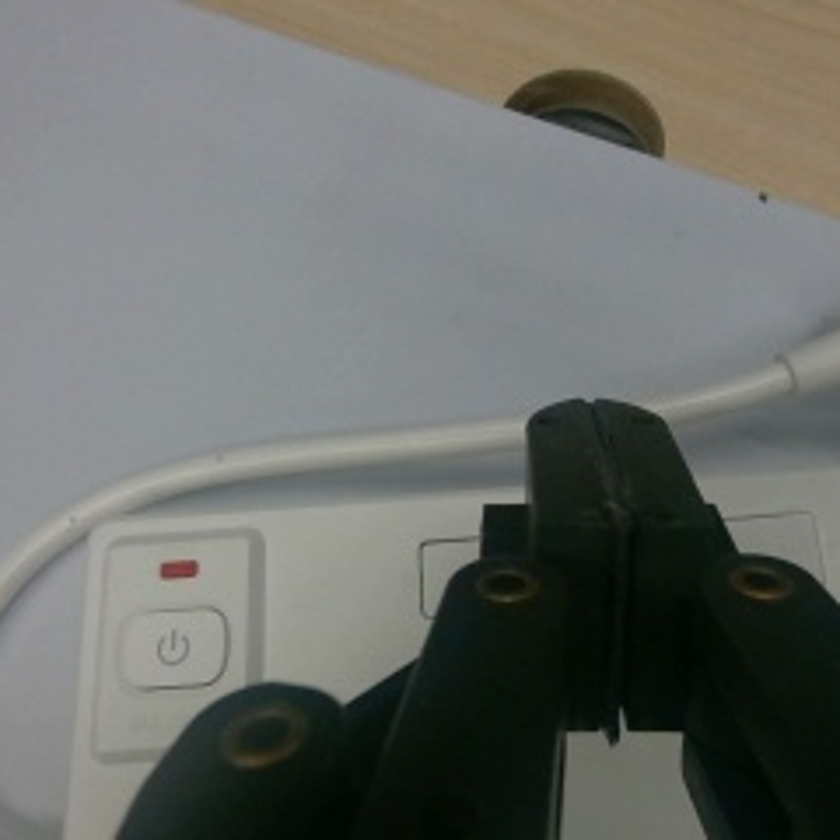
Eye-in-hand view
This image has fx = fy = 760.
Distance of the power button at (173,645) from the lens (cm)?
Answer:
~13.3 cm
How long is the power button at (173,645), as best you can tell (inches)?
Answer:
~0.7 in
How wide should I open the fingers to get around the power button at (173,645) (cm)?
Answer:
~1.3 cm
